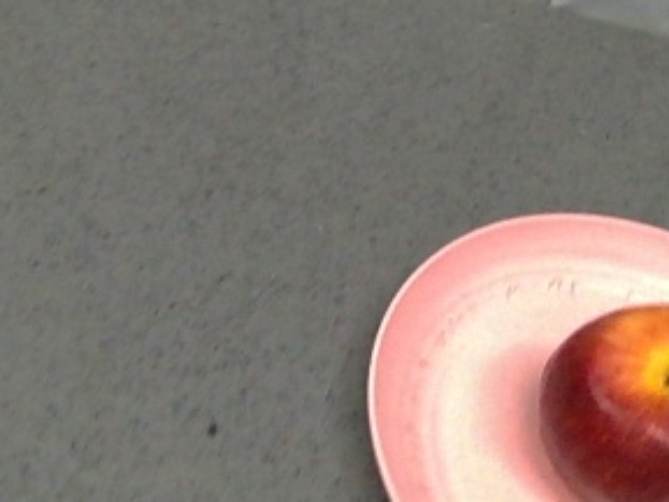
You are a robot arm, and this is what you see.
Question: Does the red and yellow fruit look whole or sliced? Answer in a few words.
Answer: Whole, where visible

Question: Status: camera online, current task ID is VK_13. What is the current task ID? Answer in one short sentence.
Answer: The current task ID is VK_13.

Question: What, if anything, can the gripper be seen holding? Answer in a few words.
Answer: Nothing that can be seen

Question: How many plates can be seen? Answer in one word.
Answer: One

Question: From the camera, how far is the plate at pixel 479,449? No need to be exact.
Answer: About 38 cm

